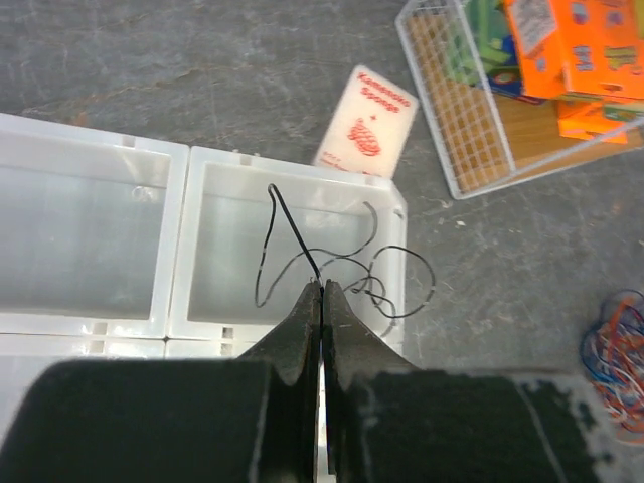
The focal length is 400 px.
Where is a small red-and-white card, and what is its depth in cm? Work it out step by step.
Location: (369, 126)
Endpoints: (335, 113), (404, 144)
Size in pixels = √((404 - 335)² + (144 - 113)²) = 76 px
Real size ≈ 6.8 cm
Distance = focal length · real size / size in pixels = 400 · 6.8 / 76 = 35.8 cm
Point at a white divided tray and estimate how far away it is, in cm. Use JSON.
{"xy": [91, 198], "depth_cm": 29.5}
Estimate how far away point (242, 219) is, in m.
0.328
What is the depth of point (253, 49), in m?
0.354
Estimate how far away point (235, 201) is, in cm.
32.8
